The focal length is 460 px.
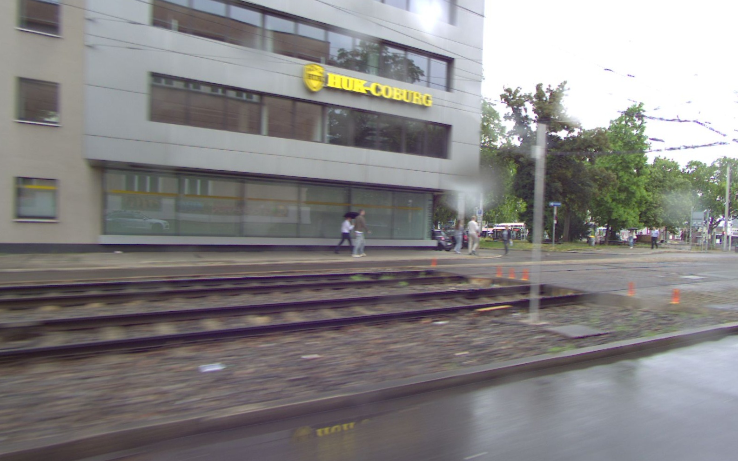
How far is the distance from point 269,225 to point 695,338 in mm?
17066

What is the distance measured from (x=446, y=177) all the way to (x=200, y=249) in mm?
11228

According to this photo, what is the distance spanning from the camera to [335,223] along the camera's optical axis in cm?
2225

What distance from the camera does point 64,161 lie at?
55.7 ft

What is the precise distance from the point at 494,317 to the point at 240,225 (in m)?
15.1

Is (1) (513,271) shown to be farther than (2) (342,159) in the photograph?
No

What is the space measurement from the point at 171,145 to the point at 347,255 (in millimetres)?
7615

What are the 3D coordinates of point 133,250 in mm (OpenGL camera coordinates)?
(-8801, -694, -17542)

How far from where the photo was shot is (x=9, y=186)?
641 inches

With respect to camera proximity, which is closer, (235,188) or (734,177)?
(235,188)

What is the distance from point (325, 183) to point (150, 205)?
7.55 m

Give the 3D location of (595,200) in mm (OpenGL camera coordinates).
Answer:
(22766, 2869, -45048)

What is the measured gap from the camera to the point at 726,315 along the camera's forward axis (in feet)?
25.2

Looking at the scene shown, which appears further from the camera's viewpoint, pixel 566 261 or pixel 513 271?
pixel 566 261

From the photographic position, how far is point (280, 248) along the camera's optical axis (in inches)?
790

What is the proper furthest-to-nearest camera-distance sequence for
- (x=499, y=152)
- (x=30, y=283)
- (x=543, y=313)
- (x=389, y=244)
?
(x=499, y=152) > (x=389, y=244) > (x=30, y=283) > (x=543, y=313)

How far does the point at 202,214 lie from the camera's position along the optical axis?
19415mm

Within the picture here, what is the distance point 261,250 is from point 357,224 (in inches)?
162

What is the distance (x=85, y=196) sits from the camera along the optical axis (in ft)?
56.7

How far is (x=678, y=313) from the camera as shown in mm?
7830

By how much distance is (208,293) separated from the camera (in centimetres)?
913

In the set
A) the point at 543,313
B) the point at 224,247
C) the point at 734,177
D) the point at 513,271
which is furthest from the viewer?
the point at 734,177

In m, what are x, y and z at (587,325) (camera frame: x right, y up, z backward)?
(3.20, -1.34, -6.57)
